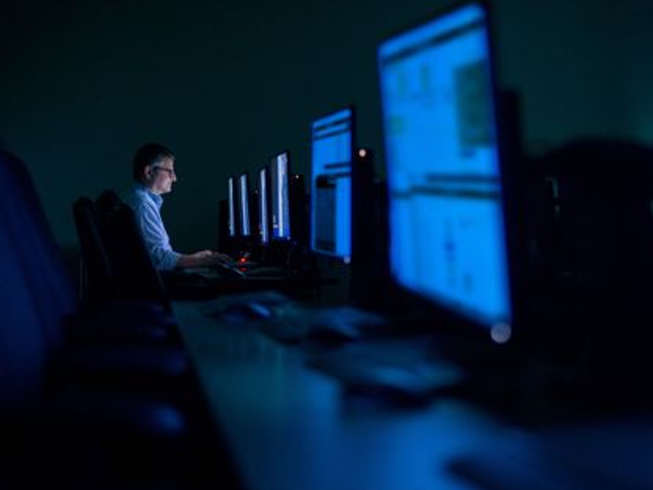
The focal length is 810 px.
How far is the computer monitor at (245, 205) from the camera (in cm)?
422.3
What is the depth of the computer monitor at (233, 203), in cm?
478.9
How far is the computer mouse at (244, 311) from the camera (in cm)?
194.5
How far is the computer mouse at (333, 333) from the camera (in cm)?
152.4
